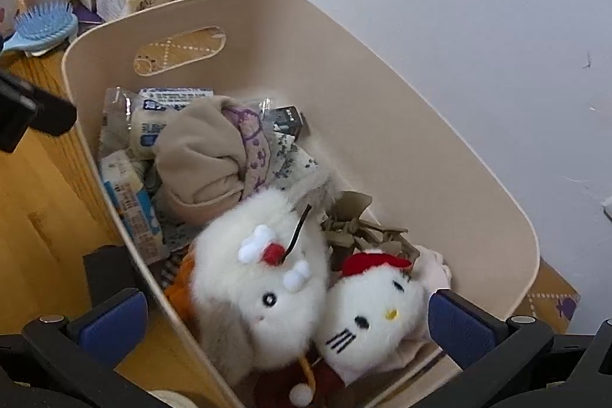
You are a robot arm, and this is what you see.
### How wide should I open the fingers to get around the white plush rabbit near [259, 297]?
approx. 6.5 centimetres

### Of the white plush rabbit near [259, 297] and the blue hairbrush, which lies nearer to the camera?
the white plush rabbit

